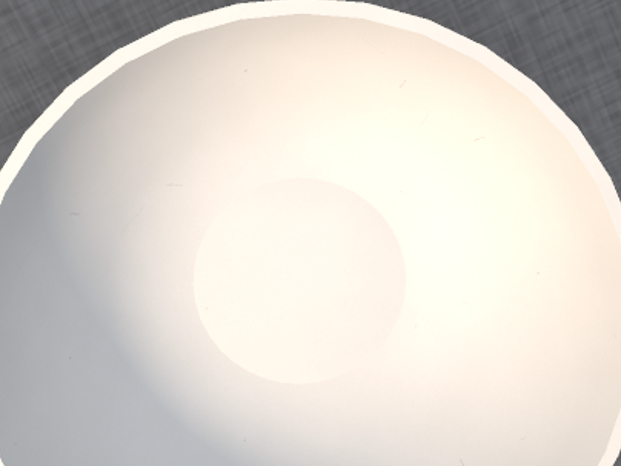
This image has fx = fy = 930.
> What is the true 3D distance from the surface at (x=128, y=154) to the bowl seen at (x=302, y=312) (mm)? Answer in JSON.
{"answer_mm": 64}
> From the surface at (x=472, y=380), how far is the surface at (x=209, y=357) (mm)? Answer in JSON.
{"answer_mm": 70}
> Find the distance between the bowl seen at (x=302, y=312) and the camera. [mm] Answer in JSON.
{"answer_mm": 250}
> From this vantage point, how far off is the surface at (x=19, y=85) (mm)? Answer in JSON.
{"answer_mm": 239}
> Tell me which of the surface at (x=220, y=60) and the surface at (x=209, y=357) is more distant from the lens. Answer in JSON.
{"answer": "surface at (x=209, y=357)"}
